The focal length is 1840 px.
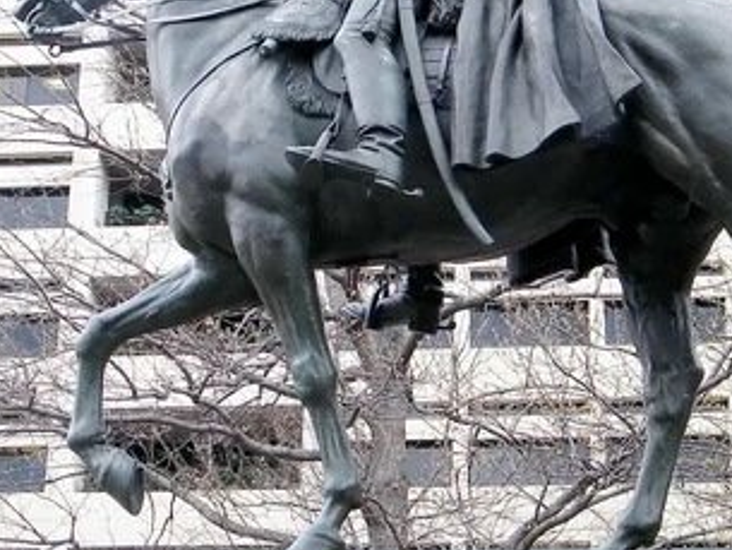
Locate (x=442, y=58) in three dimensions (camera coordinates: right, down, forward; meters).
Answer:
(0.33, -0.92, 7.79)

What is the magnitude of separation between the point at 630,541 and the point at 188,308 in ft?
7.01

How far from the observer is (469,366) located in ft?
63.7

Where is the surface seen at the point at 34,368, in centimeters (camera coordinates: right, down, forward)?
(-332, 93, 1871)

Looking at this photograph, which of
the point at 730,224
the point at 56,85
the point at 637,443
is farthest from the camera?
the point at 56,85

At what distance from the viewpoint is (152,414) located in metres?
17.4

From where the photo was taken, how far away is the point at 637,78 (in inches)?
288

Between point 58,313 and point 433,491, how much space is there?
4589 mm

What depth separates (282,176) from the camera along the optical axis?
759 centimetres

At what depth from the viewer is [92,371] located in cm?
799

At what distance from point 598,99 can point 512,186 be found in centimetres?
55

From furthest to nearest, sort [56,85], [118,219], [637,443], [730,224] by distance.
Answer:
[118,219] > [56,85] > [637,443] > [730,224]

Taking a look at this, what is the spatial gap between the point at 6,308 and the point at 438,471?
485 centimetres

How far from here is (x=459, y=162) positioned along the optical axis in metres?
7.49

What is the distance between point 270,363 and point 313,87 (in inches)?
411

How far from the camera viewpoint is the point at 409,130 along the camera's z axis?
303 inches

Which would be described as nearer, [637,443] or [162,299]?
[162,299]

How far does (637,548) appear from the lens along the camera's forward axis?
7.78 meters

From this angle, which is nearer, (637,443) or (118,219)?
(637,443)

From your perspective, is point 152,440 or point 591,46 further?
point 152,440

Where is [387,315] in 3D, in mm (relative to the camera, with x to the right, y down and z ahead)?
(101, 189, 8575)

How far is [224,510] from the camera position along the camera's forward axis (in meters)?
18.1

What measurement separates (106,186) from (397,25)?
83.0ft
